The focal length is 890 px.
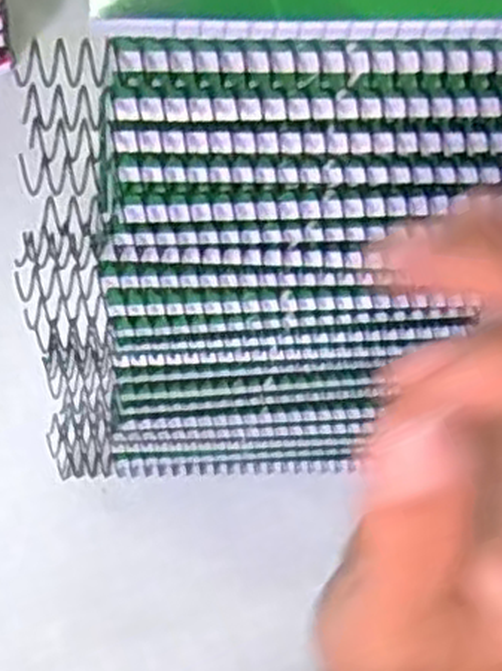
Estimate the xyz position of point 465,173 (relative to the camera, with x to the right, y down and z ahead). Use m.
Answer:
(0.060, -0.045, 0.265)

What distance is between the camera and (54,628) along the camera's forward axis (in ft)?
1.209

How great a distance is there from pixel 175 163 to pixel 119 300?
0.061 meters

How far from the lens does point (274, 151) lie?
0.252 meters

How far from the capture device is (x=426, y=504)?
0.159 metres

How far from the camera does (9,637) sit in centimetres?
36.4

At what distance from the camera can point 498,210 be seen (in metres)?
0.277

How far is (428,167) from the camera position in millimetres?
262

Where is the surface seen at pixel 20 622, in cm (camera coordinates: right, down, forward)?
(-9.9, 12.4, 36.8)

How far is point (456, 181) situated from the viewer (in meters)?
0.266

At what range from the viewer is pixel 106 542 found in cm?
39.2

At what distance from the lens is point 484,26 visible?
0.784 feet

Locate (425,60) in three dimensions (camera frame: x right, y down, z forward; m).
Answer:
(0.043, -0.069, 0.238)
